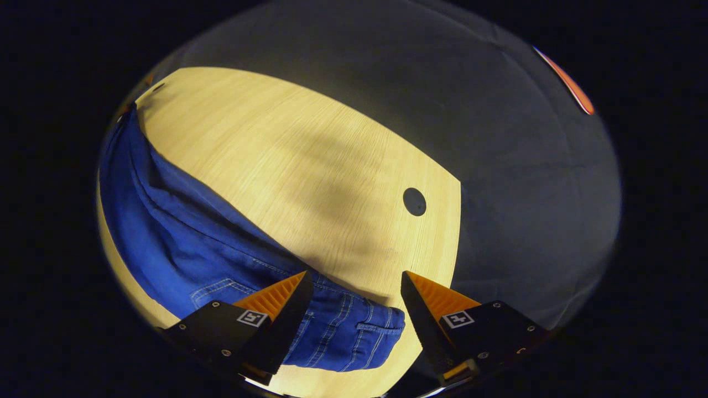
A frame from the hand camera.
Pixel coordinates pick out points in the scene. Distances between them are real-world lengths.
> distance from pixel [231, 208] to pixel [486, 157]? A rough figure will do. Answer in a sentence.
Measured point to point, pixel [231, 208] and pixel [486, 157] are 47 centimetres apart.
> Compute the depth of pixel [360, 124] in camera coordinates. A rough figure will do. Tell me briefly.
Pixel [360, 124] is at a depth of 32 centimetres.
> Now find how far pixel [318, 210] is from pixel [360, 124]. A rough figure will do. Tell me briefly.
The 3D distance between pixel [360, 124] and pixel [318, 210] comes to 22 centimetres.
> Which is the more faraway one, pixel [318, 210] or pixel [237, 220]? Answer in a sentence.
Ranking pixel [318, 210] and pixel [237, 220] by depth, the farther comes out as pixel [318, 210].
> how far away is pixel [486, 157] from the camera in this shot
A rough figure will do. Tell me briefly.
Along the camera's viewing axis, pixel [486, 157] is 30 centimetres out.
